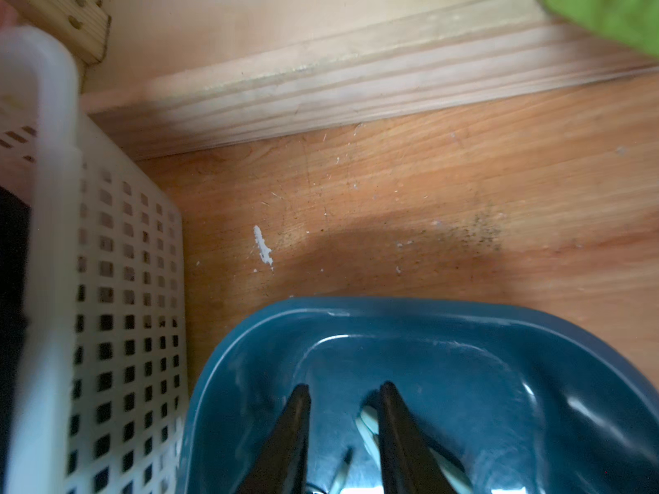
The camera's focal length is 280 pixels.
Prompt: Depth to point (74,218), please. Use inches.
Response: ~3.9 in

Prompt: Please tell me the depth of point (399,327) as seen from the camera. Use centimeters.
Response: ~14.5 cm

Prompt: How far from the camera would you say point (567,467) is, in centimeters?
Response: ~11.5 cm

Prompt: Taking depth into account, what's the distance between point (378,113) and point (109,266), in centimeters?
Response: ~16.5 cm

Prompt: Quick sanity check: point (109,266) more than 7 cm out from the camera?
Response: Yes

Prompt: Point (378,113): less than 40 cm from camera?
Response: Yes

